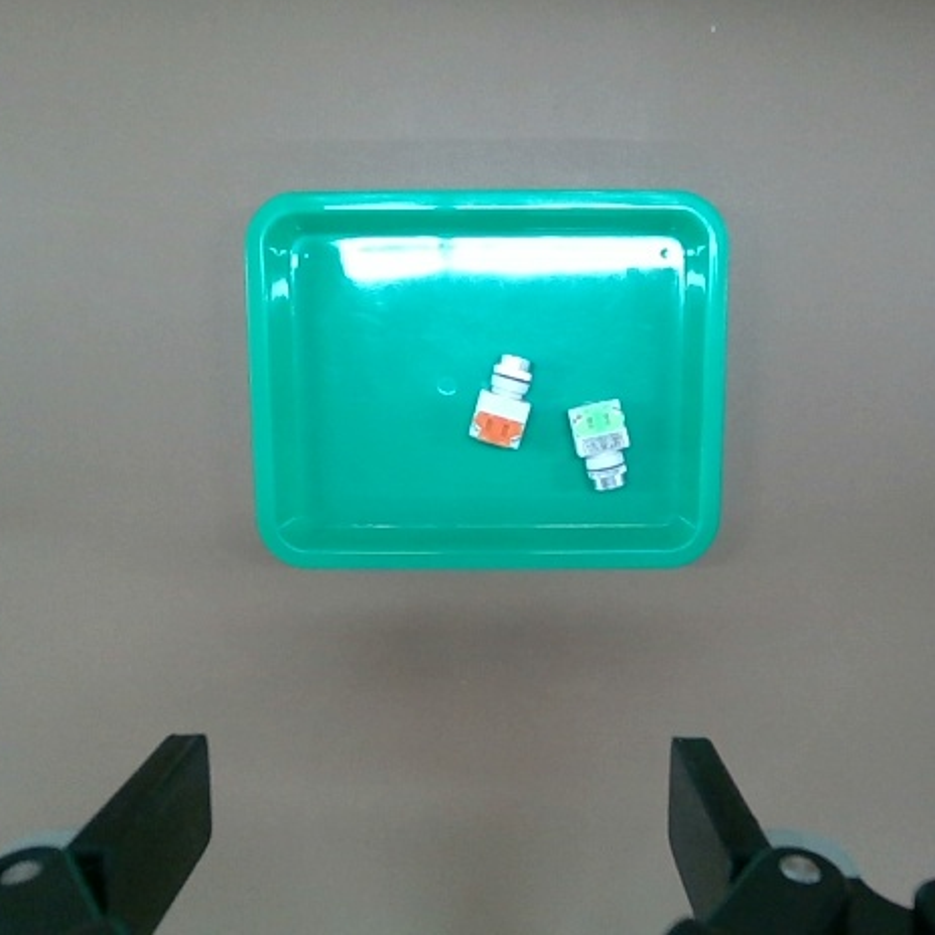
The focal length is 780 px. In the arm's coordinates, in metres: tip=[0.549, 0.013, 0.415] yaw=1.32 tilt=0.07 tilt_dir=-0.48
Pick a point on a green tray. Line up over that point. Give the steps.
Green tray: at (389, 299)
Spot straight below the gripper: (486, 457)
Error right in the image ≈ -0.068 m
Error up in the image ≈ 0.117 m
Image right, in the arm's axes = (cos(yaw), sin(yaw)) = (cos(1.32), sin(1.32)) = (0.248, 0.969)
Image up, in the arm's axes = (-sin(yaw), cos(yaw)) = (-0.969, 0.248)
Move = error right × image right + error up × image up = -0.068 × (0.248, 0.969) + 0.117 × (-0.969, 0.248) = (-0.130, -0.037) m
New position = tip + move = (0.549, 0.013) + (-0.130, -0.037) = (0.419, -0.024) m
Length of the move = √((-0.130)² + (-0.037)²) = 0.135 m
Lined up already (within 0.02 m)? 0.135 ≥ 0.02, so no
